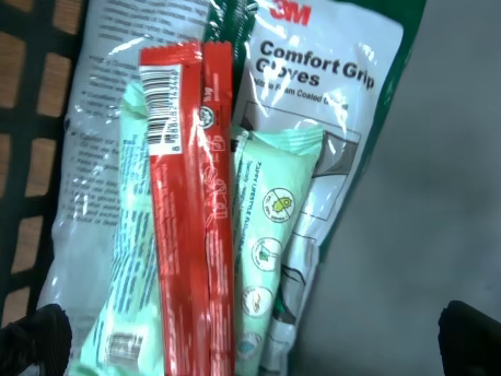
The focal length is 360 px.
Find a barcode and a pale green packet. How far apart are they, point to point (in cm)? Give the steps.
Barcode: pixel (161, 77), depth ≈ 12.4 cm
Pale green packet: pixel (275, 157), depth ≈ 13.2 cm
Gap across the image ≈ 4.9 cm
Depth gap = 13.2 − 12.4 = 0.8 cm
Straight-line distance = √(gap across the image² + depth gap²) = √(4.9² + 0.8²) = 5.0 cm
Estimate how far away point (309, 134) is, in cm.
13.8
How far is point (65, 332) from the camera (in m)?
0.09
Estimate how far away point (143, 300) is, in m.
0.14
